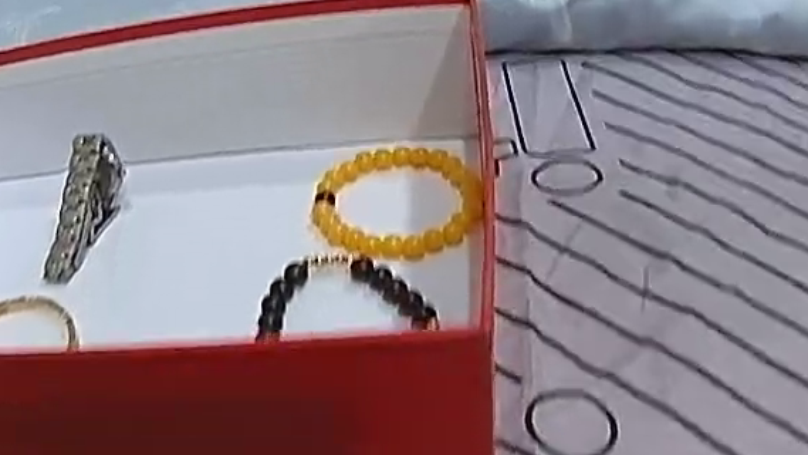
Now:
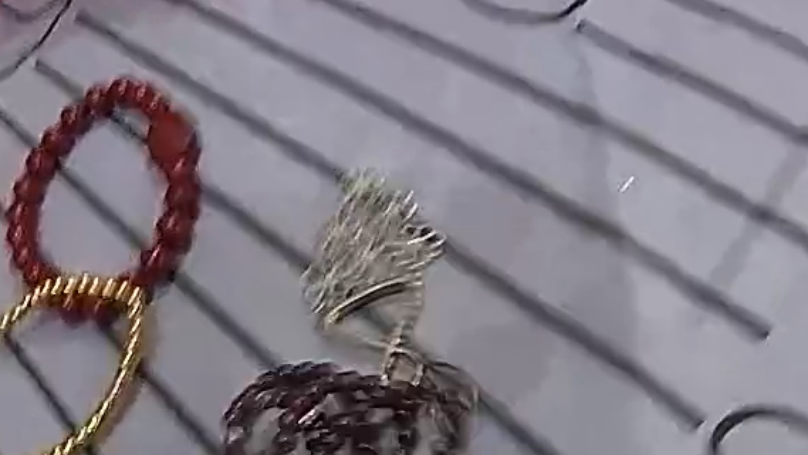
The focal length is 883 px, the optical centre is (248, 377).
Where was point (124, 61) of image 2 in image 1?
out of view
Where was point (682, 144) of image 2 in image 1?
out of view
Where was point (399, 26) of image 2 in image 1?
out of view
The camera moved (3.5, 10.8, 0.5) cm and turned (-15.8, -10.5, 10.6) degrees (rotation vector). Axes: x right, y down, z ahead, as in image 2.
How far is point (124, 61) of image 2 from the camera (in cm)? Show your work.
Same point in image 1: out of view, so can't triangulate
Estimated depth ≈ 22.4 cm
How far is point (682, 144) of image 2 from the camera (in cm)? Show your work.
Same point in image 1: out of view, so can't triangulate
Estimated depth ≈ 13.9 cm
